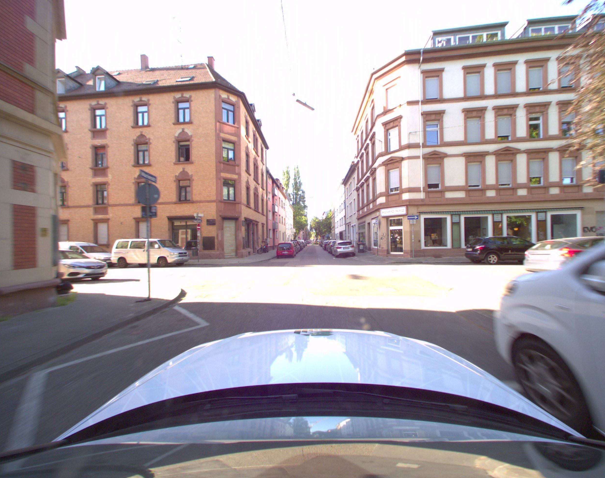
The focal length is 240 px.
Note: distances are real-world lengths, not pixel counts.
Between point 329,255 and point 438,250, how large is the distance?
35.0ft

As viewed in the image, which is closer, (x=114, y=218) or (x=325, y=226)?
(x=114, y=218)

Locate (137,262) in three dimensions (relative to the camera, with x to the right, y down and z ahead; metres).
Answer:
(-10.63, 1.54, 15.71)

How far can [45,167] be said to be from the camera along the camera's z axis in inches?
227

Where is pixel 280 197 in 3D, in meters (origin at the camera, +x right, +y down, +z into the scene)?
(-4.19, -8.07, 46.99)

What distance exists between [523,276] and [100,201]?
2838 centimetres

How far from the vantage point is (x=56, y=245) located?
593 centimetres

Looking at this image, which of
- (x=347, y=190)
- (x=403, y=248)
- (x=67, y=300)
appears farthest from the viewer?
(x=347, y=190)

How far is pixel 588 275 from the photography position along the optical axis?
4.85ft

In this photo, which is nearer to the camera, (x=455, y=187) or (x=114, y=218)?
(x=455, y=187)

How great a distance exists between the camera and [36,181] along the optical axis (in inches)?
219

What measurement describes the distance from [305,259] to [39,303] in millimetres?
15143

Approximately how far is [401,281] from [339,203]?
1696 inches

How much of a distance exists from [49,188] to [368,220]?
2220cm

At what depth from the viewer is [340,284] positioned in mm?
7818

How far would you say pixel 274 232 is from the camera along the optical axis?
39338 millimetres

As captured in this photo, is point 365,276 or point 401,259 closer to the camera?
point 365,276

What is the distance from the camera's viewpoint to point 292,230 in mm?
67784

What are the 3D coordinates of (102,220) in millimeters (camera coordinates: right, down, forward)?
(-17214, -1585, 21023)

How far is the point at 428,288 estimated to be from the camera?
705cm

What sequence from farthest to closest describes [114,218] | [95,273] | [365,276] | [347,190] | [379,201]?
[347,190] > [114,218] > [379,201] > [95,273] > [365,276]

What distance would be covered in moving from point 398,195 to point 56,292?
735 inches

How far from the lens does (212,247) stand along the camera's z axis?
19.7 metres
